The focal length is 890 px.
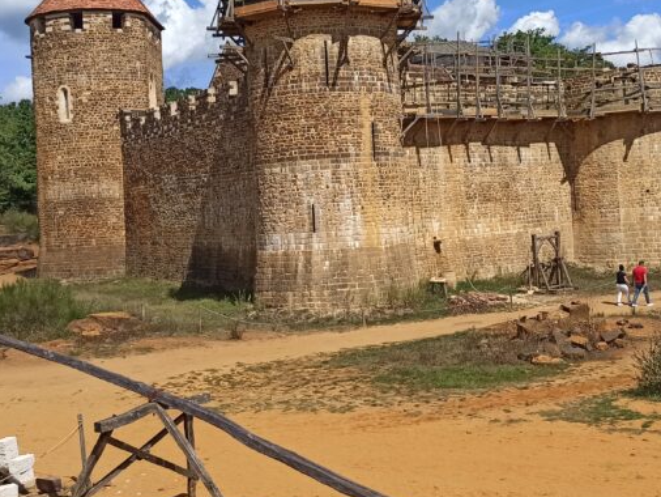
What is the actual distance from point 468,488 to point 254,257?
15.6 meters

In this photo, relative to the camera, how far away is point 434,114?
24296 millimetres

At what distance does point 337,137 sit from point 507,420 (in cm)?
1059

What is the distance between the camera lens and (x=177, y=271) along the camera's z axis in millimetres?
28414

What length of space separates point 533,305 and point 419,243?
11.1 ft

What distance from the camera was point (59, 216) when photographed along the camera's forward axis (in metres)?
30.6

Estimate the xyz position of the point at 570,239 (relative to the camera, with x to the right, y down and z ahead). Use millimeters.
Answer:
(7604, -286, 28260)

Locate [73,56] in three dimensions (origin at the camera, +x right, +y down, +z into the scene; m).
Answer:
(-8.56, -6.39, 29.57)

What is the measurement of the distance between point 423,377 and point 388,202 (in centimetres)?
766

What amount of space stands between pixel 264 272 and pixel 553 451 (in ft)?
40.1

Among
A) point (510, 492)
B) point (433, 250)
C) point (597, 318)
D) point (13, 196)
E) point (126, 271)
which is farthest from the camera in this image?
point (13, 196)

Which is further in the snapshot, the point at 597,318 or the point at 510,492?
the point at 597,318

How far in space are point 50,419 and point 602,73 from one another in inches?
793

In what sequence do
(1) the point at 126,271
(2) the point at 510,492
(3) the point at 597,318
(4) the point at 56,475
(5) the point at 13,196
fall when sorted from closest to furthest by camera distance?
(2) the point at 510,492 → (4) the point at 56,475 → (3) the point at 597,318 → (1) the point at 126,271 → (5) the point at 13,196

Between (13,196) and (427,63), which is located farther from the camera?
(13,196)

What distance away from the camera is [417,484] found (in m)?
9.77

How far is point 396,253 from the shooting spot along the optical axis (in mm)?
22135

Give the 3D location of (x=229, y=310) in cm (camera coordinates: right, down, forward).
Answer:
(-254, 153, 2277)

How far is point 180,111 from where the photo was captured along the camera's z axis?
27660mm

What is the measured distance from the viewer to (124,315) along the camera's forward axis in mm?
21541

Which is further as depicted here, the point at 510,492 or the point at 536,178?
the point at 536,178

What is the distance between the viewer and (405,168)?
894 inches

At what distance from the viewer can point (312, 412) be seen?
13201 millimetres
